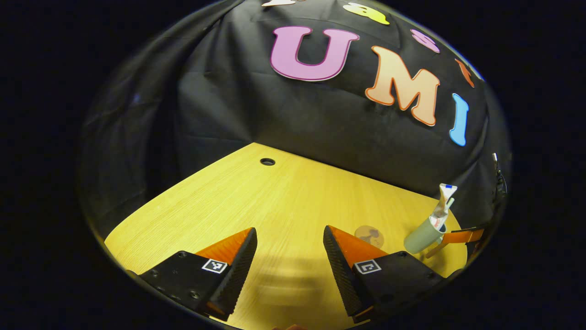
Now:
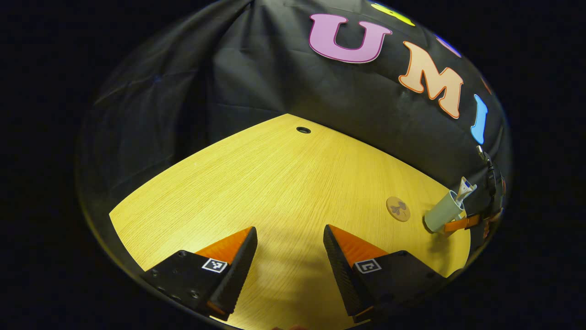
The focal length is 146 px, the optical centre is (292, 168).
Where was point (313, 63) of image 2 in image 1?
[275, 84]
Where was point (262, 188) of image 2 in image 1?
[218, 232]
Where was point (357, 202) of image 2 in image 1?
[320, 240]
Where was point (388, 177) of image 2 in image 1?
[359, 203]
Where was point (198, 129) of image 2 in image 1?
[170, 160]
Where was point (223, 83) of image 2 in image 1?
[189, 112]
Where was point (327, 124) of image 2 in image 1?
[294, 151]
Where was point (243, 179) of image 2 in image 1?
[201, 224]
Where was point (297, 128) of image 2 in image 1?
[261, 160]
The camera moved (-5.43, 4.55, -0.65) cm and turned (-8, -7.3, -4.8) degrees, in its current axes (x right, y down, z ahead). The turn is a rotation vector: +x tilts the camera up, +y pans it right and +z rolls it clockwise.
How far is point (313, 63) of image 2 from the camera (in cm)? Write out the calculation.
Same point in image 1: (275, 84)
Lens distortion: too large to triangulate
Depth by eye ~ 40.1 cm
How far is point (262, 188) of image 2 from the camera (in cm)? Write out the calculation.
Same point in image 1: (218, 232)
Lens distortion: too large to triangulate
Depth by eye ~ 23.7 cm
